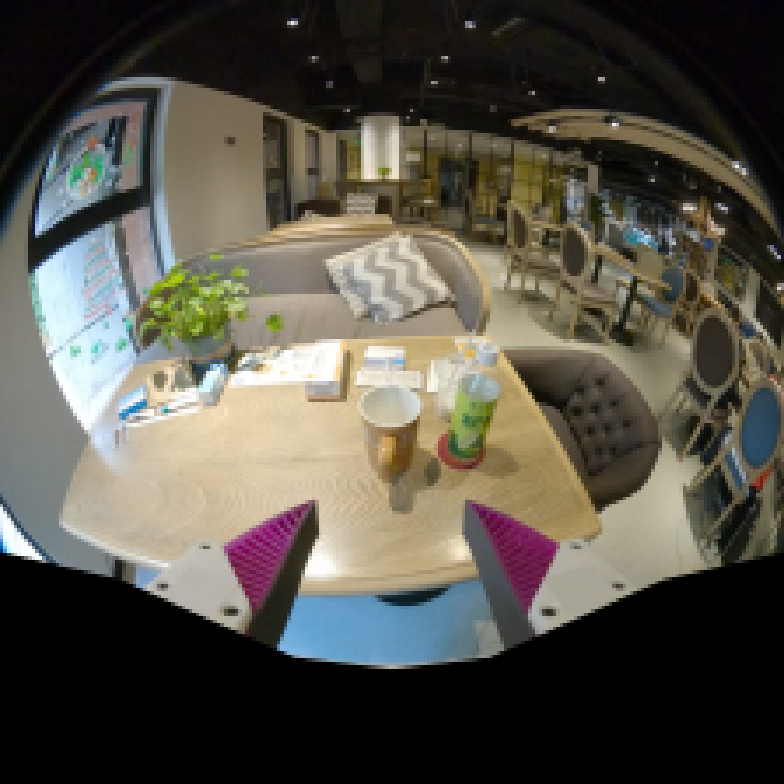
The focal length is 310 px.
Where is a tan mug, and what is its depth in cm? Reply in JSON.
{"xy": [390, 414], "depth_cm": 48.6}
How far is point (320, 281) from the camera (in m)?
1.56
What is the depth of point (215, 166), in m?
1.66
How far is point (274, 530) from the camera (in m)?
0.11
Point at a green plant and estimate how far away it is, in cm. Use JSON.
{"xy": [187, 306], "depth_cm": 57.9}
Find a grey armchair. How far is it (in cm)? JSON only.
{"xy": [607, 432], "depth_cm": 76.4}
